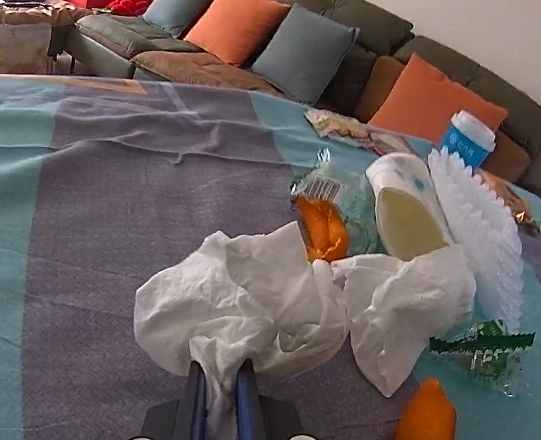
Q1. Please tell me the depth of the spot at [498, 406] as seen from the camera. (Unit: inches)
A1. 6.9 inches

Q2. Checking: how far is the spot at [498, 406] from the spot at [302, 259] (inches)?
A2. 6.0 inches

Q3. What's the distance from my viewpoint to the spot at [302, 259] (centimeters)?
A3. 14.4 centimeters

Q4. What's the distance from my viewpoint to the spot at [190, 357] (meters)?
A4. 0.114 meters

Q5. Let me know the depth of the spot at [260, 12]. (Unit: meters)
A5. 1.640 meters

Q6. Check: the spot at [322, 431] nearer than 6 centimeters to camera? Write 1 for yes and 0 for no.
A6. 0

